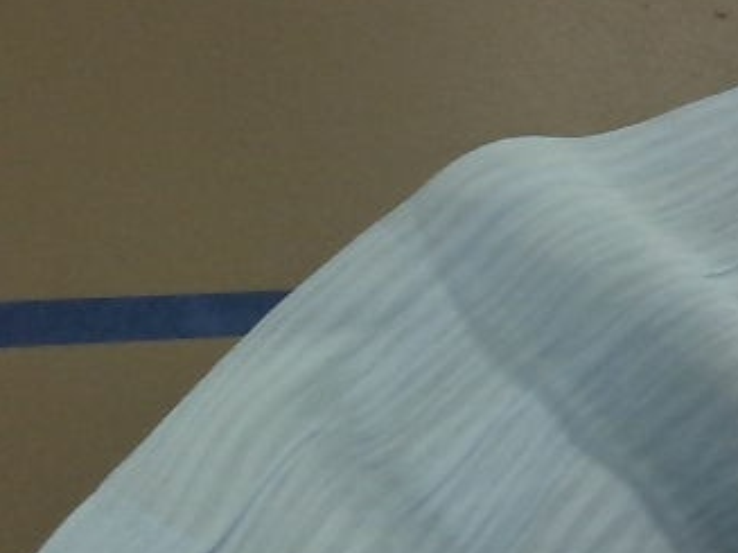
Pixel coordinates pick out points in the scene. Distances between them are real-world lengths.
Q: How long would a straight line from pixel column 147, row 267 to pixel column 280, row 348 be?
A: 3.4 cm.
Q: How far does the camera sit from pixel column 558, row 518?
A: 20.1 cm.
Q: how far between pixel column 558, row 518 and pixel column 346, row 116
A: 10.6 cm.
